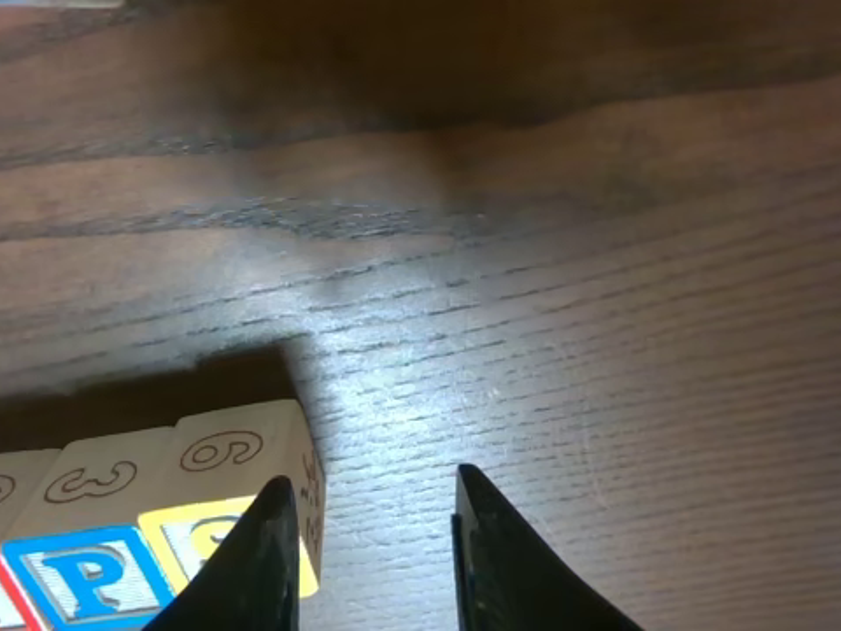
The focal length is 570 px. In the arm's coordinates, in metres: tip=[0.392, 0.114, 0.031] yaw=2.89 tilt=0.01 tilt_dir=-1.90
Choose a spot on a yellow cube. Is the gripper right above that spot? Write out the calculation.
Yellow cube: pixel (235, 482)
Where the gripper would land: (360, 393)
Offset right in the image: about -0.024 m
Offset up in the image: about -0.005 m
Image right, in the arm's axes = (cos(yaw), sin(yaw)) = (cos(2.89), sin(2.89)) = (-0.969, 0.249)
Image up, in the arm's axes = (-sin(yaw), cos(yaw)) = (-0.249, -0.969)
Move = offset right * image right + offset up * image up = -0.024 * (-0.969, 0.249) + (-0.005) * (-0.249, -0.969) = (0.025, -0.001) m
Target = tip + move = (0.392, 0.114) + (0.025, -0.001) = (0.417, 0.113) m
Length of the move = sqrt(0.025^2 + (-0.001)^2) = 0.025 m
Lined up (within 0.02 m)? 0.025 >= 0.02, so no
